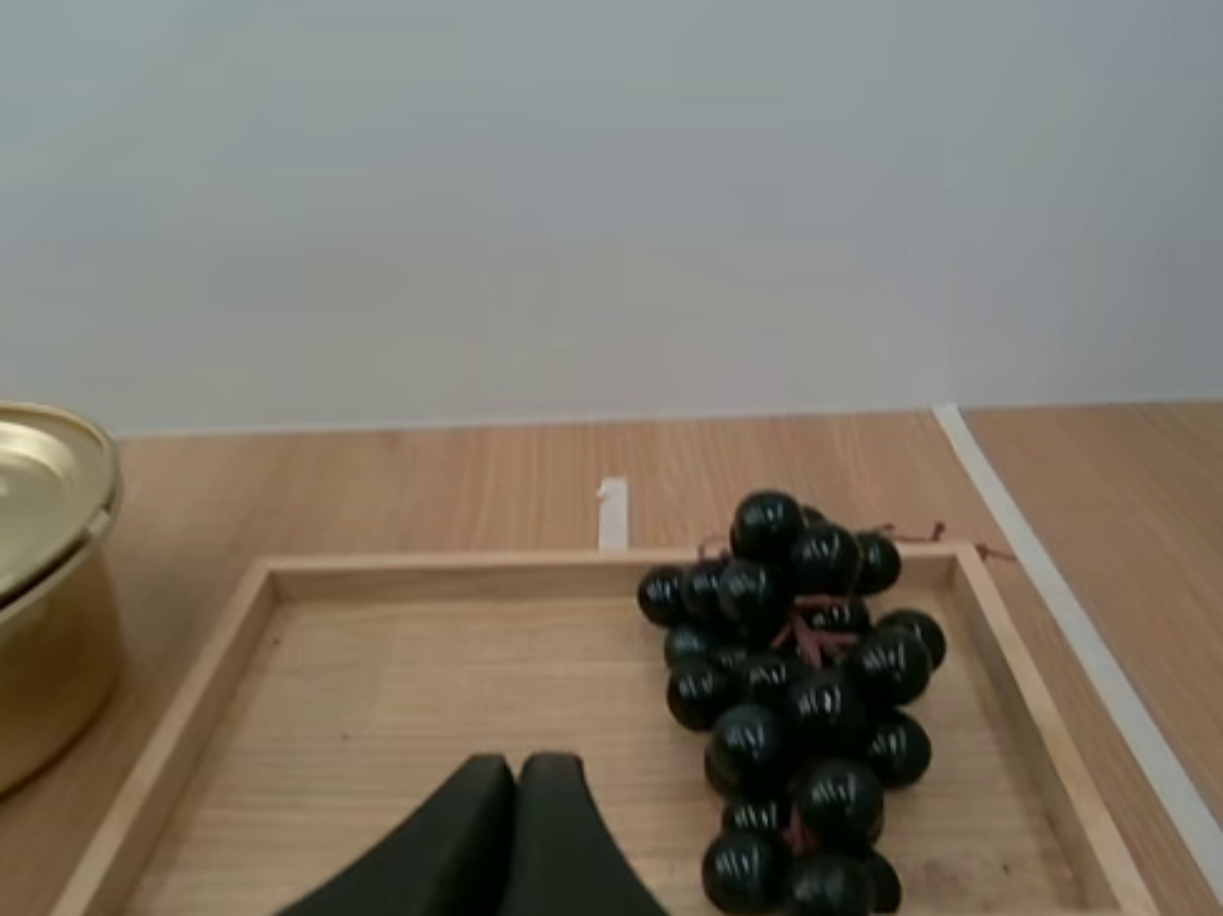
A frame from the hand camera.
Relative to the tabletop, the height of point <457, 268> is 3.2 in.
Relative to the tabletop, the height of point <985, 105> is 5.7 in.
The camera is 8.8 in above the tabletop.
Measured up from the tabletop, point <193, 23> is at 7.4 in.
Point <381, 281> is 3.1 in above the tabletop.
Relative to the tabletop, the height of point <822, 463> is 0.0 in.
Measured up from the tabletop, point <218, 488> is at 0.0 in.
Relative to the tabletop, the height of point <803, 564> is 2.5 in.
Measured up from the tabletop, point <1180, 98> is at 5.7 in.
